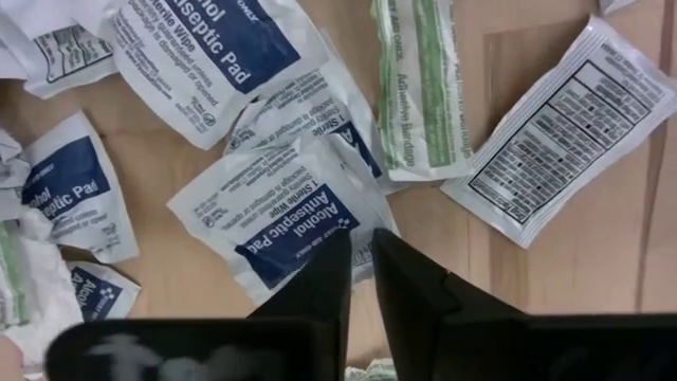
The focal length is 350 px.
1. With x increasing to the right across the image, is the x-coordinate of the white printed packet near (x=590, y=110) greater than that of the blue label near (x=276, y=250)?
yes
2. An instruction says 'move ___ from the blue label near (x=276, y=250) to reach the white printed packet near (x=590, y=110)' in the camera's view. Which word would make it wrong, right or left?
left
